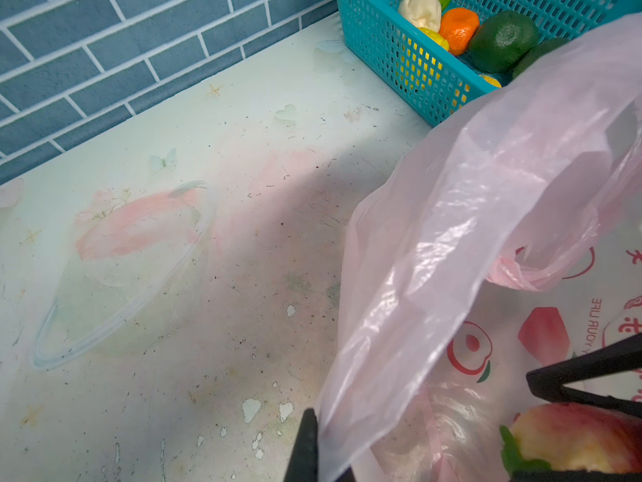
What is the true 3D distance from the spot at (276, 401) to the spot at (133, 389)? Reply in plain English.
The distance is about 0.156 m.

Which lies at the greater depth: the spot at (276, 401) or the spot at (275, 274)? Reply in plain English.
The spot at (275, 274), I'd say.

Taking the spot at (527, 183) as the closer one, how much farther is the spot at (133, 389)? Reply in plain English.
It's 0.193 m farther away.

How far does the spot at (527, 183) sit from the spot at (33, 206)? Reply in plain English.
About 0.562 m.

